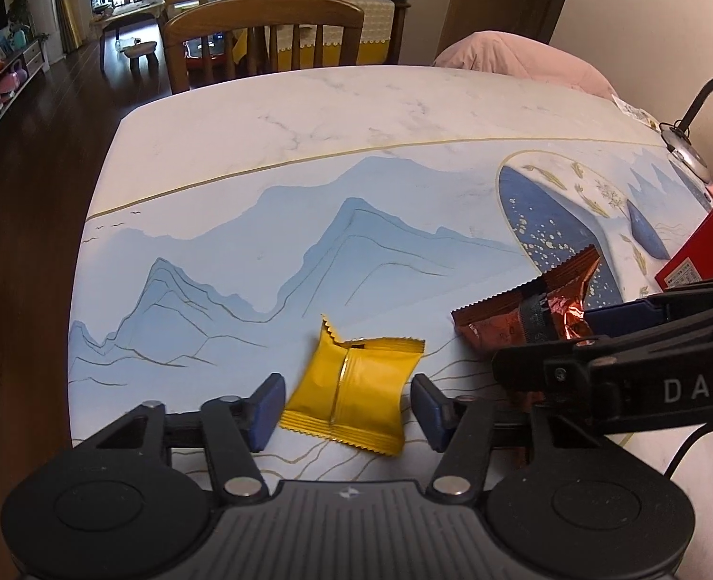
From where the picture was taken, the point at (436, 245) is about 9.1 inches away.
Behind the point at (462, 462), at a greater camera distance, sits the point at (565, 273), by 3.4 inches.
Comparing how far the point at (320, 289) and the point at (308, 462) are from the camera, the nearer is the point at (308, 462).
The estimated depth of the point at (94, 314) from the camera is 6.6 inches.
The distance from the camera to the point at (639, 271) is 10.3 inches.
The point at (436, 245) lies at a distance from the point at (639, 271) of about 8.7 inches.
